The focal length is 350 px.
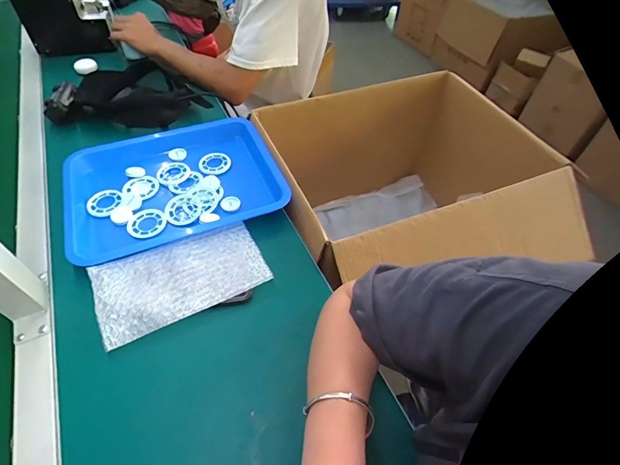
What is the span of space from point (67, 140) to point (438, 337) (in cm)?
74.6

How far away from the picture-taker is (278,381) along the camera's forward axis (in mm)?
442

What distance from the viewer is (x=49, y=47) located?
2.801ft

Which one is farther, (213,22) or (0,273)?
(213,22)

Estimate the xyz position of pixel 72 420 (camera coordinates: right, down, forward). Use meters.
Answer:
(-0.260, 0.205, 0.385)

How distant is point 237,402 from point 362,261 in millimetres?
251

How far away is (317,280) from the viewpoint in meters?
0.506

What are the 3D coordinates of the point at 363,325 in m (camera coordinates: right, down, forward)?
(0.054, 0.093, 0.352)

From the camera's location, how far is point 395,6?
7.813 feet

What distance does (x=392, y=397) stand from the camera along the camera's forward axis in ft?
1.341

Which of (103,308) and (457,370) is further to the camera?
(103,308)

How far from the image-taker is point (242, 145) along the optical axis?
67.9 cm

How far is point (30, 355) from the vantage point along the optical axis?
0.424m

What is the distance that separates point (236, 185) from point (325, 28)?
492 millimetres

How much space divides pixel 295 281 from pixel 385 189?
2.157 feet

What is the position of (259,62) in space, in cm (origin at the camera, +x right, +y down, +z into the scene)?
(-10.6, -35.2, 73.3)

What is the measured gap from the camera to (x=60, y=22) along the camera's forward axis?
2.692ft

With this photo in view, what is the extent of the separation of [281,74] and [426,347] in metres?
0.767

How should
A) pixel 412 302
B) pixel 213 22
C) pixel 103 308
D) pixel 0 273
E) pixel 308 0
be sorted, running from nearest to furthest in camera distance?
pixel 412 302, pixel 0 273, pixel 103 308, pixel 308 0, pixel 213 22

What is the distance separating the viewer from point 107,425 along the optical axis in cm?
38.8

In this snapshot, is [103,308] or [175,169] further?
[175,169]

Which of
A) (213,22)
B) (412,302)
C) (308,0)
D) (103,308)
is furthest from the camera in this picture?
(213,22)

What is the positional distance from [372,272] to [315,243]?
161 mm
